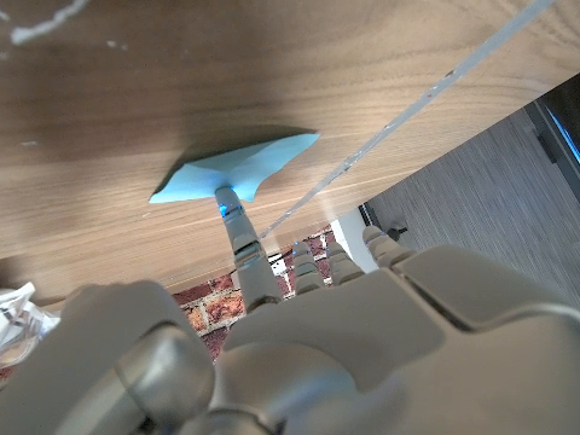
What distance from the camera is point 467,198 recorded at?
56.19 inches

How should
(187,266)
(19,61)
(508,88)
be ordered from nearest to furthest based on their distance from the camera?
(19,61)
(508,88)
(187,266)

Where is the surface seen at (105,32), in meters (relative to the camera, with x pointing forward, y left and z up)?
(0.064, 0.046, 0.042)

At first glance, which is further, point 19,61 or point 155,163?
point 155,163

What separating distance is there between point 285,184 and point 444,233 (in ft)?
5.156

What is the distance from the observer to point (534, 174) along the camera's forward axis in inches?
47.80

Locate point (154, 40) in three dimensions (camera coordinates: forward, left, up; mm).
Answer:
(71, 37, 44)

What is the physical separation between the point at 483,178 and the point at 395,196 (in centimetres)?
46.8

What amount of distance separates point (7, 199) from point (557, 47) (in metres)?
0.323

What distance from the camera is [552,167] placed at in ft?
3.829

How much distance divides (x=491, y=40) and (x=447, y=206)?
1545 mm

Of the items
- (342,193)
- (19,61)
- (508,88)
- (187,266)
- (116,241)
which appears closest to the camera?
(19,61)

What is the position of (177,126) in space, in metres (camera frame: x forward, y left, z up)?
(0.105, 0.045, 0.033)

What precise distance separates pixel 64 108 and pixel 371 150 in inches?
8.26

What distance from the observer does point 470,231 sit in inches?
56.62

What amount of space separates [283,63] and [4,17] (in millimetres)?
74

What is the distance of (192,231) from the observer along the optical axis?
239mm

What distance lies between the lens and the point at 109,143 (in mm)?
98

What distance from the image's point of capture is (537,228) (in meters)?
1.235

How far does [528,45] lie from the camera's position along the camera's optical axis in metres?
0.173

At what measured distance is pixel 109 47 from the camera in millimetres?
68

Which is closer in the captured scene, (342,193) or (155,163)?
(155,163)
